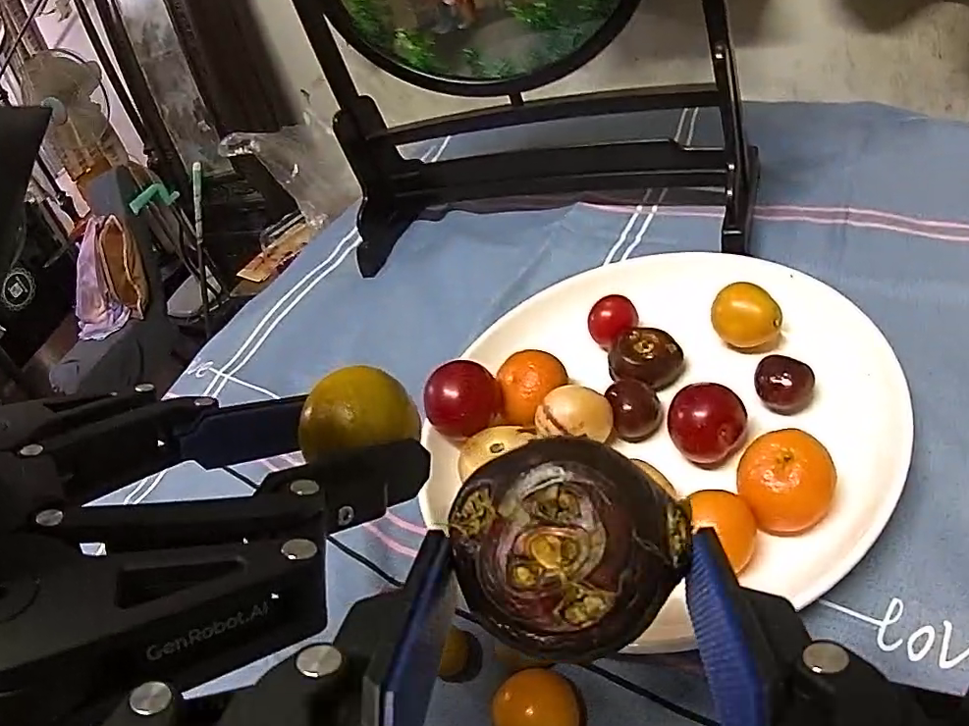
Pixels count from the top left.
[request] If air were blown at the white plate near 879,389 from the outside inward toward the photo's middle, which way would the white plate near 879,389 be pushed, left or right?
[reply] left
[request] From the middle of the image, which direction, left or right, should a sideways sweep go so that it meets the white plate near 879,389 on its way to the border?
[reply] right
